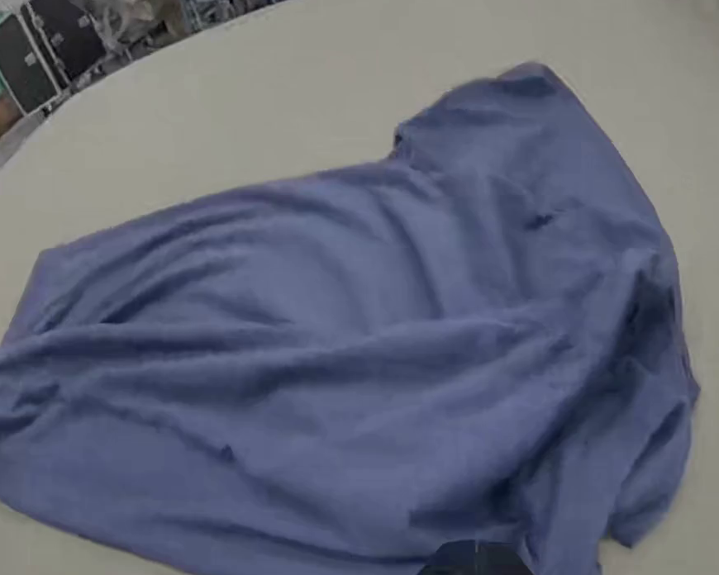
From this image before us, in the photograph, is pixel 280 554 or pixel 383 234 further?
pixel 383 234

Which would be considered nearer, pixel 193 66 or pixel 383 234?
pixel 383 234

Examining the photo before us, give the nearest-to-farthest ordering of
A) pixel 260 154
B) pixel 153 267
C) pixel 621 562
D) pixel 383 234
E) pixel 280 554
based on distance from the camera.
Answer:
1. pixel 621 562
2. pixel 280 554
3. pixel 383 234
4. pixel 153 267
5. pixel 260 154

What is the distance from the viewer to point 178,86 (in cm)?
87.6

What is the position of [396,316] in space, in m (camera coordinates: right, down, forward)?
(0.022, 0.018, 0.288)

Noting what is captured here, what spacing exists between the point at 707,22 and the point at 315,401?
0.75 metres

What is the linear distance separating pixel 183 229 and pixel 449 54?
0.39 m

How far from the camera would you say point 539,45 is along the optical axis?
526 millimetres

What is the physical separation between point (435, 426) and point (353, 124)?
359mm

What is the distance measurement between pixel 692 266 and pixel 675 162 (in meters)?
0.12

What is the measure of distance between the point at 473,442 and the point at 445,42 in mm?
569

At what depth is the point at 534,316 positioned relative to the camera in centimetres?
24.9

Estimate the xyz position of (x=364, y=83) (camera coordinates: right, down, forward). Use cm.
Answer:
(-0.3, -25.4, 56.3)

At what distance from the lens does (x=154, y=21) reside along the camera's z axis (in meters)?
3.43

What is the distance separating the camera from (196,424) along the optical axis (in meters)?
0.29

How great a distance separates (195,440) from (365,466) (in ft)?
0.41

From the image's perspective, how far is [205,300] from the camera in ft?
1.18

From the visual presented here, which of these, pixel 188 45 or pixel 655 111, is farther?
pixel 188 45

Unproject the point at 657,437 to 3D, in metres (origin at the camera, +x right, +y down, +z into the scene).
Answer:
(0.143, 0.071, 0.188)

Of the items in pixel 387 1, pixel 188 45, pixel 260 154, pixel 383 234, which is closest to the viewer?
pixel 383 234

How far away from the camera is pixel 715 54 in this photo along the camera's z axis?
43.3 cm

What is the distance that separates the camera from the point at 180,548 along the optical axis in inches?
9.40

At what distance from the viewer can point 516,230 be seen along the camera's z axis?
0.30m
